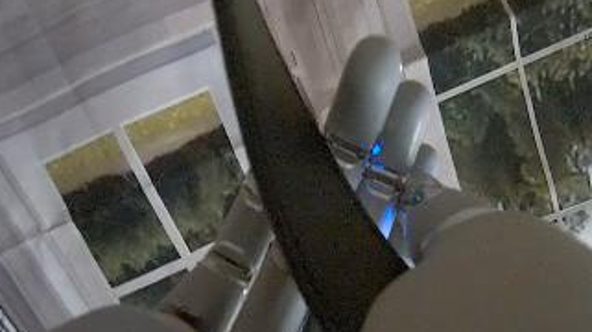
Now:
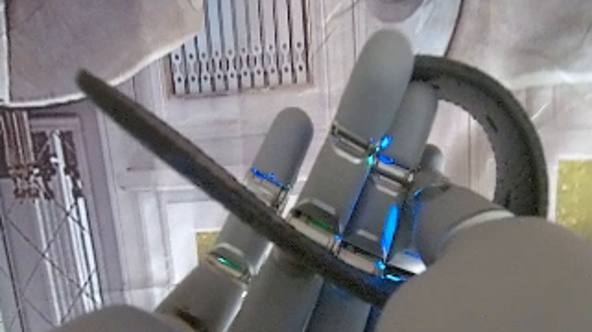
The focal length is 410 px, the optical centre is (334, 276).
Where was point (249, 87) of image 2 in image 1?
out of view
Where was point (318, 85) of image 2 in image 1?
out of view
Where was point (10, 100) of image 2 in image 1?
out of view
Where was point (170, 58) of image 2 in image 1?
out of view
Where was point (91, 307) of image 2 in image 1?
out of view
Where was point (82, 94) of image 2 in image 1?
out of view
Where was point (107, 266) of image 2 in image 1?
out of view
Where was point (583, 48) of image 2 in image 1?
out of view
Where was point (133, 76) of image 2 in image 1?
out of view
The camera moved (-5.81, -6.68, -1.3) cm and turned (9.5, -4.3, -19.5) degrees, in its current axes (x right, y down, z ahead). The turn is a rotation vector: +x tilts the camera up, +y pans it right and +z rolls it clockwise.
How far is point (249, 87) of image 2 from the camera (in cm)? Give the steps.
Match in image 1: out of view, so can't triangulate
Estimated depth ≈ 39.1 cm
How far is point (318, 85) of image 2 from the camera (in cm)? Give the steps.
Match in image 1: out of view, so can't triangulate
Estimated depth ≈ 38.6 cm
